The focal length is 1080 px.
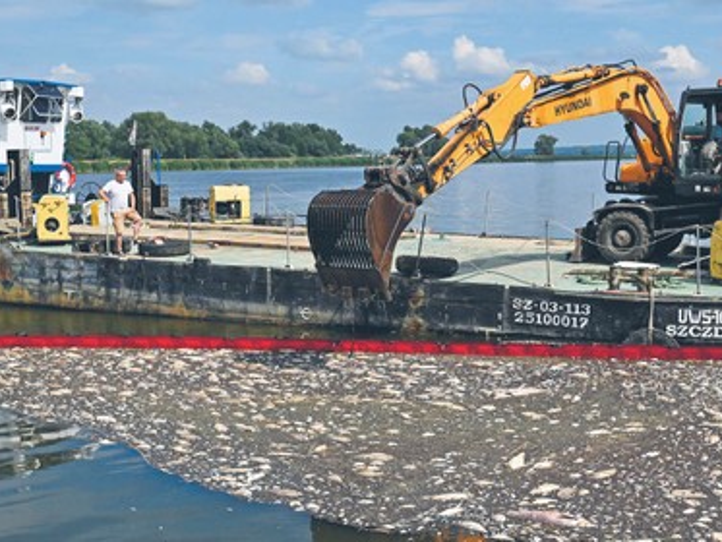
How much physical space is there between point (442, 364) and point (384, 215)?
2.43 m

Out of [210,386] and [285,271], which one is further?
[285,271]

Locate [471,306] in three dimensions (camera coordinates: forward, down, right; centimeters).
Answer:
(2046, 68, 209)

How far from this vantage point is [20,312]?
86.2ft

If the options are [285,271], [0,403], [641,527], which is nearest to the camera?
[641,527]

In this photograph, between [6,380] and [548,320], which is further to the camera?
[548,320]

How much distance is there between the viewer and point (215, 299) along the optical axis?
23.8m

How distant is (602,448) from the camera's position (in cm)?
1162

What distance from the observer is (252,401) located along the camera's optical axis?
14366mm

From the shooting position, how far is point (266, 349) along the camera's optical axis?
1781cm

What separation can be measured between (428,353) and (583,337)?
338 cm

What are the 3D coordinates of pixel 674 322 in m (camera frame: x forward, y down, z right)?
(17.97, 0.86, 5.23)

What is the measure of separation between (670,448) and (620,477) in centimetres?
105

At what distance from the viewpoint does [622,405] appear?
44.1ft

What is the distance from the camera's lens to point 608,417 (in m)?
13.0

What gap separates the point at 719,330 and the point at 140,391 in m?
9.36

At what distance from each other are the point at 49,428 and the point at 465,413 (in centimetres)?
518

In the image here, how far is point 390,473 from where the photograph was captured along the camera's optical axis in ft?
36.6

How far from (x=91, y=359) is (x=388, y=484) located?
8.03 metres

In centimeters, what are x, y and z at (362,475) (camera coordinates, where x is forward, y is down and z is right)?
(1114, 210, 2)

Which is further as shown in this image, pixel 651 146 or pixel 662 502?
pixel 651 146

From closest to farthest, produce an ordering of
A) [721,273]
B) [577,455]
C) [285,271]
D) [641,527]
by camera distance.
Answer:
1. [641,527]
2. [577,455]
3. [721,273]
4. [285,271]

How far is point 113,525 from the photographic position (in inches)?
403
